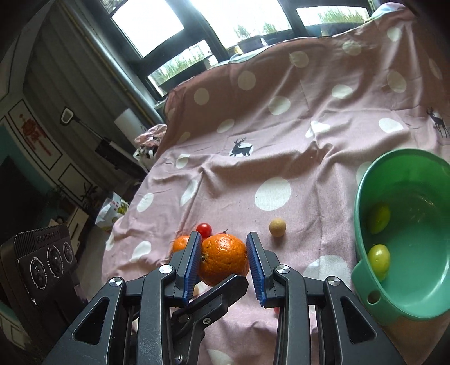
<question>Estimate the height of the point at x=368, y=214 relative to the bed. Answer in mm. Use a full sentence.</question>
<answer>The point at x=368, y=214 is 32 mm above the bed.</answer>
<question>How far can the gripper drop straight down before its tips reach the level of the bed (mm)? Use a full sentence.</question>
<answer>The fingertips are 131 mm off the bed.</answer>
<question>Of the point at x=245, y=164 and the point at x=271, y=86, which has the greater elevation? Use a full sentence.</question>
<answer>The one that's higher is the point at x=271, y=86.</answer>
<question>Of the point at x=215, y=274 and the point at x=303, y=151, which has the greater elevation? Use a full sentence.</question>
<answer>The one that's higher is the point at x=215, y=274.</answer>
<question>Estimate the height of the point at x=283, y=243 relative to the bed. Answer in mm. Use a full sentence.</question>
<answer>The point at x=283, y=243 is 0 mm above the bed.</answer>
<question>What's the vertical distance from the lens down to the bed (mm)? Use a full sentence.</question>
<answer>The camera is 239 mm above the bed.</answer>
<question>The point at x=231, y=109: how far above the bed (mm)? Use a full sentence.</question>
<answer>The point at x=231, y=109 is 31 mm above the bed.</answer>
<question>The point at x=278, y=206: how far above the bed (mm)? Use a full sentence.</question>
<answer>The point at x=278, y=206 is 0 mm above the bed.</answer>
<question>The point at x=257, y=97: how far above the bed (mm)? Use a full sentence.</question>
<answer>Relative to the bed, the height of the point at x=257, y=97 is 47 mm.</answer>
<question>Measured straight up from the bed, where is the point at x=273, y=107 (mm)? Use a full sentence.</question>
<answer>The point at x=273, y=107 is 25 mm above the bed.</answer>
